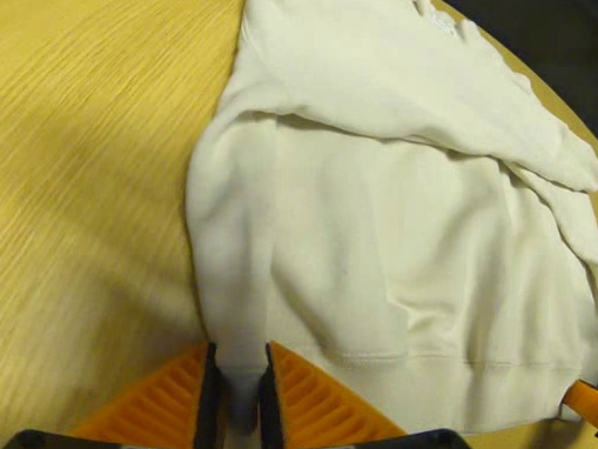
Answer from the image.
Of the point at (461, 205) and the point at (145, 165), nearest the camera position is the point at (145, 165).
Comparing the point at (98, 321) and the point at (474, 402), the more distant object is the point at (474, 402).
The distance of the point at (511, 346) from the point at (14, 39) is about 0.343 meters.
